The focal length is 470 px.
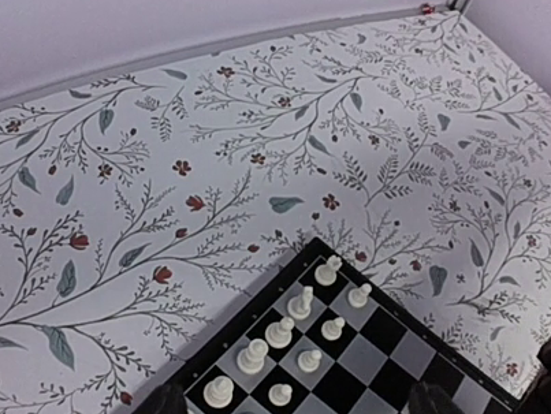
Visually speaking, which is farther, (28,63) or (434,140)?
(434,140)

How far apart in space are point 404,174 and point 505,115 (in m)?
0.237

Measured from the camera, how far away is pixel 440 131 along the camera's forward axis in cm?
53.8

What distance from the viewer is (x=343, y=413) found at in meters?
0.314

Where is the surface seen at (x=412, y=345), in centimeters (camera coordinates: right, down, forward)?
(10.9, 11.3, 35.7)

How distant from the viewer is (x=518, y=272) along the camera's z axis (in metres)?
0.444

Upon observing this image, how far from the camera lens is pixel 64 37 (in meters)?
0.427

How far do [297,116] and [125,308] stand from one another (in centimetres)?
27.0

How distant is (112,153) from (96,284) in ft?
0.425

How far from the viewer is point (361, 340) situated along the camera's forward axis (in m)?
0.349

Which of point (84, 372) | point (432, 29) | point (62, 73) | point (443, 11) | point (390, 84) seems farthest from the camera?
point (443, 11)

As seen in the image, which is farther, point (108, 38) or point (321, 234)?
point (108, 38)

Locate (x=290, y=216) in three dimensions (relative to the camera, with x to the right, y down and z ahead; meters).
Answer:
(0.013, 0.009, 0.419)

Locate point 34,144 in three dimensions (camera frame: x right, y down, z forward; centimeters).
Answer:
(-22.6, -5.6, 39.6)

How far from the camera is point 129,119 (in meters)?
0.437

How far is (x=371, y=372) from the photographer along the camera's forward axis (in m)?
0.336

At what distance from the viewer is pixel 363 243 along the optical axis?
42.1 centimetres

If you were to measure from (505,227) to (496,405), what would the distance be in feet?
0.691

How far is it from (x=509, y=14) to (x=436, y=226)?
0.525m

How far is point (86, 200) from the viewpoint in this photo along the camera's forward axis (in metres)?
0.380

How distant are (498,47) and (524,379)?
2.076 feet

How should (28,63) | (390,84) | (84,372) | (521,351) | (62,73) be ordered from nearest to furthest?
(84,372) < (521,351) < (28,63) < (62,73) < (390,84)
